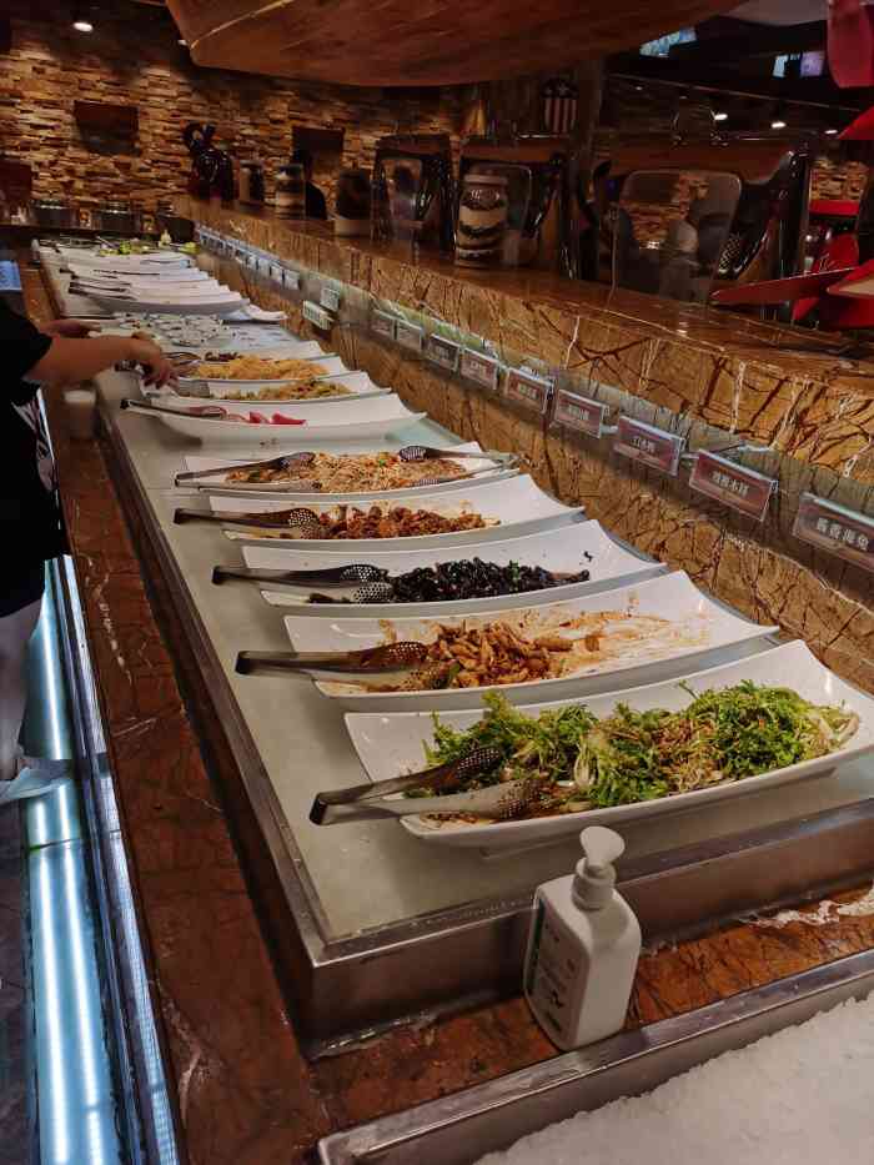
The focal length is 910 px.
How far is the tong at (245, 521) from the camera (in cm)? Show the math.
Endpoints: (173, 521), (319, 520)
Actual size ≈ 22.7 cm
Apparent size = √((319 − 173)² + (521 − 520)²) = 146 px
Distance = focal length × actual size / apparent size = 910 × 22.7 / 146 = 141.5 cm
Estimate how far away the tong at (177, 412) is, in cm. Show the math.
Endpoints: (120, 404), (241, 415)
Actual size ≈ 26.9 cm
Apparent size = √((241 − 120)² + (415 − 404)²) = 121 px
Distance = focal length × actual size / apparent size = 910 × 26.9 / 121 = 202.3 cm
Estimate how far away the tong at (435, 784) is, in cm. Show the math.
Endpoints: (312, 803), (534, 784)
Actual size ≈ 20.1 cm
Apparent size = √((534 − 312)² + (803 − 784)²) = 223 px
Distance = focal length × actual size / apparent size = 910 × 20.1 / 223 = 82.0 cm
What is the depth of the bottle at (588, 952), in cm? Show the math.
Endpoints: (600, 825), (570, 1051)
Actual size ≈ 18.9 cm
Apparent size = √((600 − 570)² + (1051 − 825)²) = 228 px
Distance = focal length × actual size / apparent size = 910 × 18.9 / 228 = 75.4 cm
